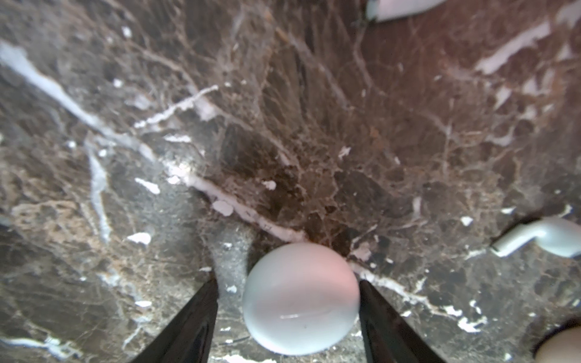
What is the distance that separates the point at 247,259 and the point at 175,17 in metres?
0.09

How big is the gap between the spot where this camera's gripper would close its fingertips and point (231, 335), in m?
0.04

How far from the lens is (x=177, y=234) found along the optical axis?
3.31 inches

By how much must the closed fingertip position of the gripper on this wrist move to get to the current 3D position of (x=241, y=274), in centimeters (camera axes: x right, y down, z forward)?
(-1.9, -0.7, 0.1)

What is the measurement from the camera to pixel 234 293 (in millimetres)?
99

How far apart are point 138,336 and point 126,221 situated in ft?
0.21

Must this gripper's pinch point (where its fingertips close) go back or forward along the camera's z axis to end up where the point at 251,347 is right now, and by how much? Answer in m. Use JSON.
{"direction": "forward", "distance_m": 0.020}

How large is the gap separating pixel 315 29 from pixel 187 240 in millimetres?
88

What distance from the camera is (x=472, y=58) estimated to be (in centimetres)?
7.1

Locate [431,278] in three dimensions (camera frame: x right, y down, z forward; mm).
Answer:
(78, 51, 108)

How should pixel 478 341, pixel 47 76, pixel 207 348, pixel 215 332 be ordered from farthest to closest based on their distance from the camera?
pixel 478 341, pixel 215 332, pixel 207 348, pixel 47 76

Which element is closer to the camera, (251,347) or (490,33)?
(490,33)

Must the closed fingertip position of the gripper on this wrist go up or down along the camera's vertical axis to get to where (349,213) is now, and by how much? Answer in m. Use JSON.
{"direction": "up", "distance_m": 0.035}

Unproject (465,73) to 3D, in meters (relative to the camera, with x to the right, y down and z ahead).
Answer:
(0.065, -0.034, 0.073)

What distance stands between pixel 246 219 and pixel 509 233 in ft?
0.42

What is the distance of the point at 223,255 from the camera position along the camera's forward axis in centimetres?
9.0

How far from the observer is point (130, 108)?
0.07 meters

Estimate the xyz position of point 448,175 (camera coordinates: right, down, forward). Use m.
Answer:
(0.070, 0.000, 0.087)

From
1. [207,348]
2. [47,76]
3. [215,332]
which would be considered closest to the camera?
[47,76]

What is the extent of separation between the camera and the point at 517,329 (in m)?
0.13

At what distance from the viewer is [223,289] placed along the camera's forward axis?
9.7 cm

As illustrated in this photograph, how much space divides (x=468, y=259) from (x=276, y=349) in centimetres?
10.5

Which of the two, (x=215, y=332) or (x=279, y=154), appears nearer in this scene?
(x=279, y=154)

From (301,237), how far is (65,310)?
0.365ft

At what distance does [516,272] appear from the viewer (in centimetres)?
11.4

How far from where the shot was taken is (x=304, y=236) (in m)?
0.09

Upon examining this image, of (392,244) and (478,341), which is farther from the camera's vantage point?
(478,341)
